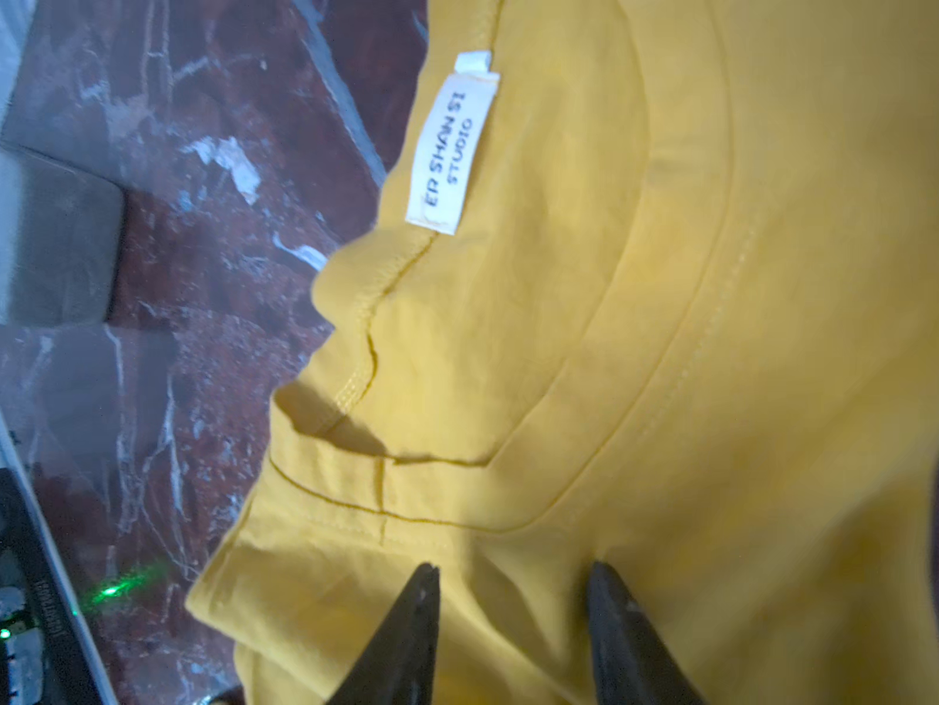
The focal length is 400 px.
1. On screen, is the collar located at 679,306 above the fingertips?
yes
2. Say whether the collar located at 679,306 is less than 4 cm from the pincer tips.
no
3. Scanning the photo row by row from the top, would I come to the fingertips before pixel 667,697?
yes
